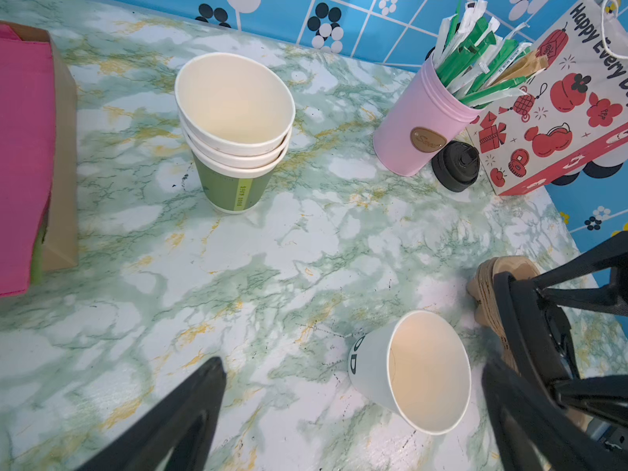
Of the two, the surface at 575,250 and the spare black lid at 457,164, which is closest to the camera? The spare black lid at 457,164.
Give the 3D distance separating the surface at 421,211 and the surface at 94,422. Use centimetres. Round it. Roughly 44 centimetres.
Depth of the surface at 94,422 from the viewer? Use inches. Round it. Roughly 9 inches.
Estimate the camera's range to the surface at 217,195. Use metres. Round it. Roughly 0.29 metres.
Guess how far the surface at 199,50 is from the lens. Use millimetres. Roughly 401 millimetres.
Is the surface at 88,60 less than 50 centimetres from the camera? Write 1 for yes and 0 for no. 1
